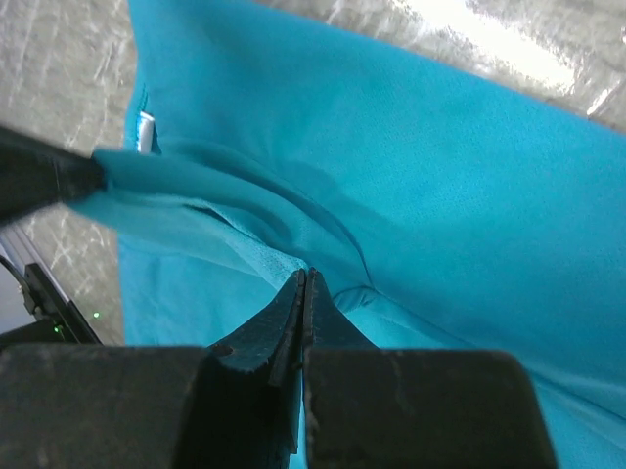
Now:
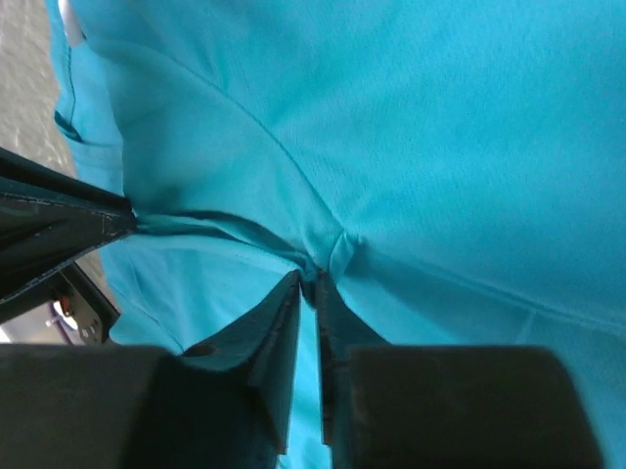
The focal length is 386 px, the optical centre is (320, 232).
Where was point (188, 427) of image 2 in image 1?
on the gripper
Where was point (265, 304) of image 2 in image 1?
on the gripper
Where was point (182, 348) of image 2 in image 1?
on the gripper
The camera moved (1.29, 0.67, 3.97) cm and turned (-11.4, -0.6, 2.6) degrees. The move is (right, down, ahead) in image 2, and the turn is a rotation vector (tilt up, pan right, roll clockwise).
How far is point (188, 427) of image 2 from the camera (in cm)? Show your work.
Match in image 1: it moves with the camera, so can't triangulate
Depth ≈ 4.7 cm
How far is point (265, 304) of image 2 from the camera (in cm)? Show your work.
Match in image 1: it moves with the camera, so can't triangulate
Depth ≈ 10.7 cm
